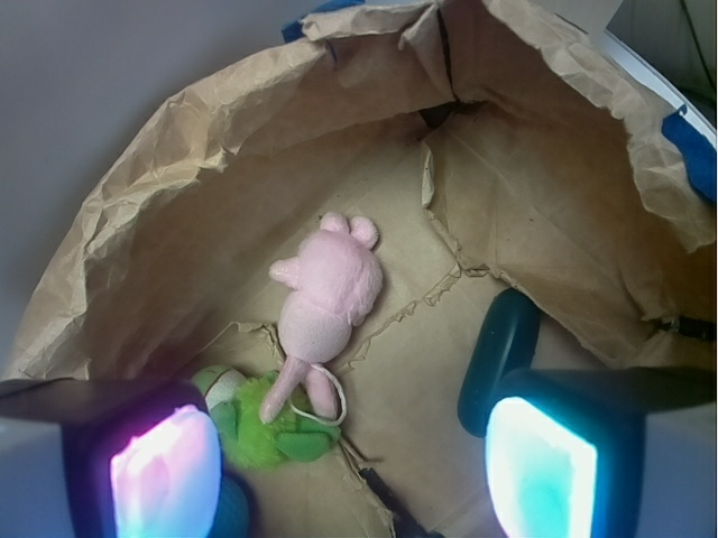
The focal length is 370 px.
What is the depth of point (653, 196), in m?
0.094
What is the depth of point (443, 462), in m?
0.182
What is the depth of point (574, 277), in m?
0.183
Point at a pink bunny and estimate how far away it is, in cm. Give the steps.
Location: (332, 277)
Edges: (317, 414), (329, 213)
Apparent span = √((329 − 317)² + (414 − 213)²) = 201 px
True span ≈ 9.8 cm
Depth = focal length × true span ÷ apparent span = 370 × 9.8 ÷ 201 = 18.0 cm
